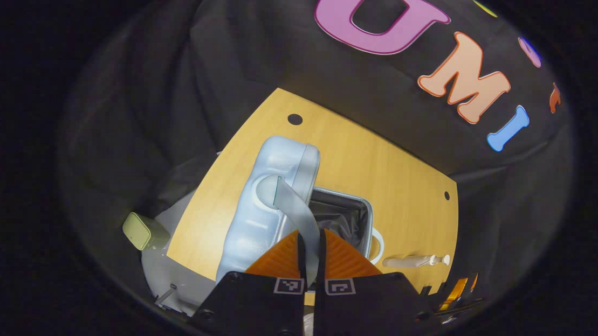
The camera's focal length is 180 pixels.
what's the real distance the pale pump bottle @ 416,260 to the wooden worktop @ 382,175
359 millimeters
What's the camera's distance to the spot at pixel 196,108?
682 millimeters
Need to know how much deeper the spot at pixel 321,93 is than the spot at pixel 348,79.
103 millimeters
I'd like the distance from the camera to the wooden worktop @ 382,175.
564 millimeters
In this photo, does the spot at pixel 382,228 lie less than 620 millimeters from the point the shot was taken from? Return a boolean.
true
